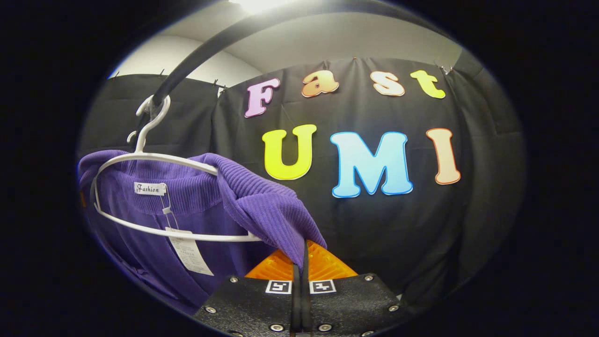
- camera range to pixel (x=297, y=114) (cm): 74.8
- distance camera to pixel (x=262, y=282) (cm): 6.1
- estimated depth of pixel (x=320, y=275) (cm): 7.5
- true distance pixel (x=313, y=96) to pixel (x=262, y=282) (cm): 87.4
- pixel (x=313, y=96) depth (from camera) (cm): 73.4
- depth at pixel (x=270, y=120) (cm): 80.9
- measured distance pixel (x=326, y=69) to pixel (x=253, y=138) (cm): 68.8
